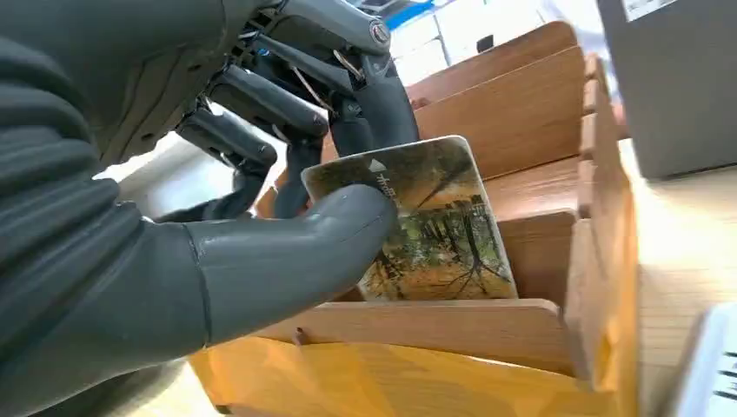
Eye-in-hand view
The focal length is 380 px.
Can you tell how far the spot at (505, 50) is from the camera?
19.7 centimeters.
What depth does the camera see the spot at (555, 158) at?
18.8 centimeters.
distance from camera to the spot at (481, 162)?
20.4 centimeters.
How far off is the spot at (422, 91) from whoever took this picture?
22.8 centimeters.
